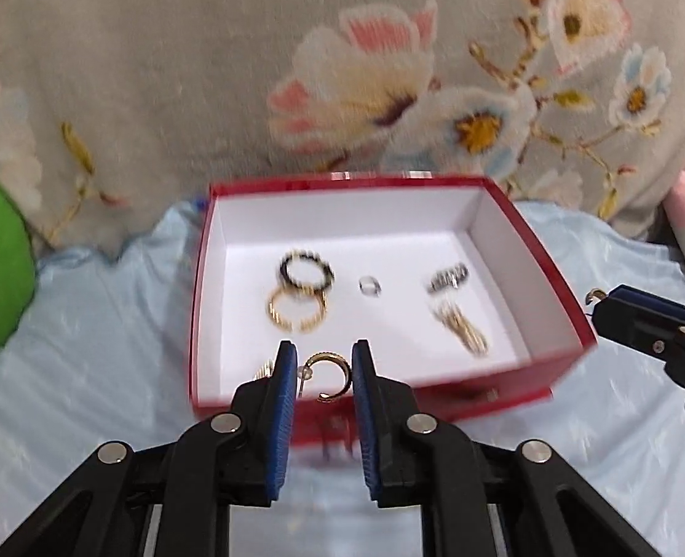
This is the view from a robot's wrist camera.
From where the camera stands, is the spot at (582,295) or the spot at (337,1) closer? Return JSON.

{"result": "spot at (337,1)"}

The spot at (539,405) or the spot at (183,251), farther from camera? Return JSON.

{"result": "spot at (183,251)"}

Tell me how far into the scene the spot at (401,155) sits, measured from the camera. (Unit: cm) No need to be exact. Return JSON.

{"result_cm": 46}

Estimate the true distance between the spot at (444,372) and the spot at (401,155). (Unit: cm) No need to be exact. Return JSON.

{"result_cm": 27}

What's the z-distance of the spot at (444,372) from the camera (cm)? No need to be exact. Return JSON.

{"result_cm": 35}

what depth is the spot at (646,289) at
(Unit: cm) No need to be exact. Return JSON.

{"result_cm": 49}

